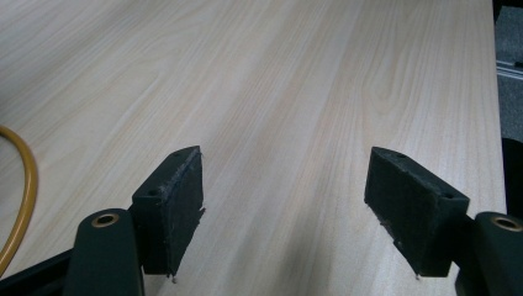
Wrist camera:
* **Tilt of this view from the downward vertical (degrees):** 33
